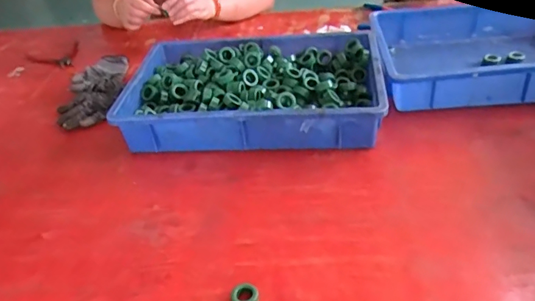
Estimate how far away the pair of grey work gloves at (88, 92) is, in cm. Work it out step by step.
Opposite edges: (115, 54), (69, 129)
True size parallel to the image plane ≈ 18.0 cm
Size in pixels = √((115 − 69)² + (129 − 54)²) = 88 px
Focal length ≈ 480 px
Distance = focal length × true size / size in pixels = 480 × 18.0 / 88 = 98.2 cm
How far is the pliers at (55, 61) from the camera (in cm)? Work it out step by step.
Opposite edges: (26, 58), (79, 43)
True size parallel to the image plane ≈ 13.1 cm
Size in pixels = √((79 − 26)² + (58 − 43)²) = 55 px
Distance = focal length × true size / size in pixels = 480 × 13.1 / 55 = 114.3 cm
